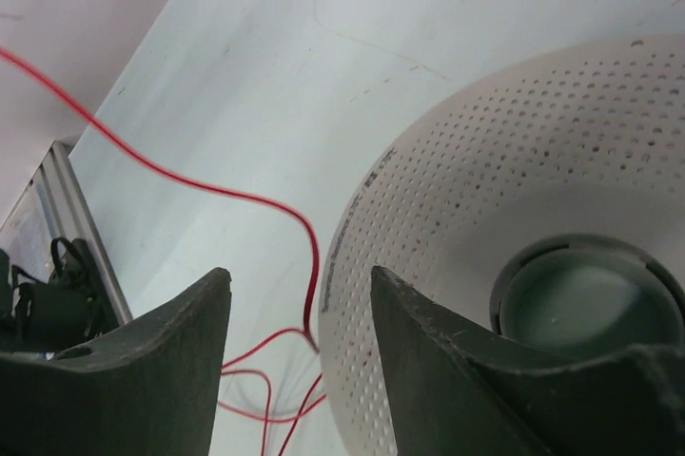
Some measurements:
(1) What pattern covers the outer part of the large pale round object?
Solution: It is covered in rows of small dots that look like little holes.
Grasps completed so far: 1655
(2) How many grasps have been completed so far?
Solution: 1655 grasps
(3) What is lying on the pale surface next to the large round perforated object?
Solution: A thin red cord
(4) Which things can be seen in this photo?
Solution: Two dark gripper fingers, a large pale round object with a dark round centre, a thin red cord, a pale surface, and a metal-edged frame with dark items at the left.
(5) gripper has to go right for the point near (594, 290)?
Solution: yes
